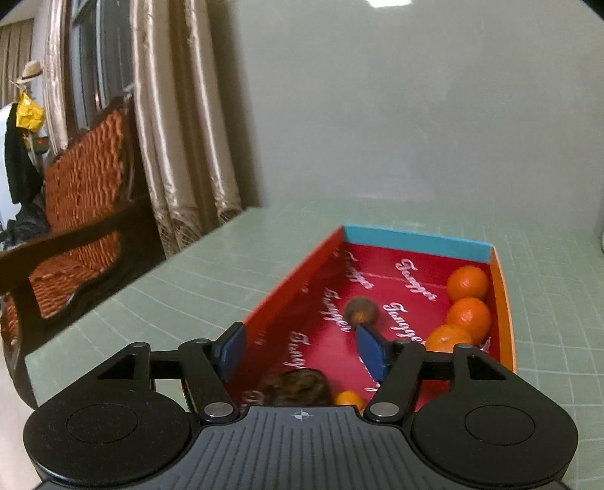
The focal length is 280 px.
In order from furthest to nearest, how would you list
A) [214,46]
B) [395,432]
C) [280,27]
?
[214,46], [280,27], [395,432]

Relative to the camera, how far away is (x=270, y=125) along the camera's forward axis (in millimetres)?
563

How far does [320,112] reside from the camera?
49.7 cm

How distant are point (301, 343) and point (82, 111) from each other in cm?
195.1

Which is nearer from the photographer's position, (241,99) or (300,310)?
(300,310)

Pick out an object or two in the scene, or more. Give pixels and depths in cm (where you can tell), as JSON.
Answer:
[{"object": "red box", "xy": [295, 297], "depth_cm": 23.3}, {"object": "small orange fruit", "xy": [349, 400]}, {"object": "wicker chair", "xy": [76, 211], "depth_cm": 88.6}, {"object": "small brown fruit", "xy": [361, 310], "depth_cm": 23.6}]

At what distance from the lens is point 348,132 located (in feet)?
1.607

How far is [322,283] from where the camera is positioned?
276 mm

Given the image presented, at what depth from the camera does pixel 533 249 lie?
0.310 metres

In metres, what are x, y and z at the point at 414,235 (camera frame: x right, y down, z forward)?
(0.116, -0.025, 0.272)

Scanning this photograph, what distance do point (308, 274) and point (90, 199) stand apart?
93.4 centimetres

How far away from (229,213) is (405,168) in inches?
15.40

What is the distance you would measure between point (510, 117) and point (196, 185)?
2.111 feet

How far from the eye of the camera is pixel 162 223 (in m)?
0.596

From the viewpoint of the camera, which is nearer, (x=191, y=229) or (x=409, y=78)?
(x=409, y=78)

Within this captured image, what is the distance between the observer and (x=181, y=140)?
533 millimetres

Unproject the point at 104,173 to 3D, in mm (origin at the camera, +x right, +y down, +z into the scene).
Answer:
(-601, -263, 679)

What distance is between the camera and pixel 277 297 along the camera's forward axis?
21.1 centimetres
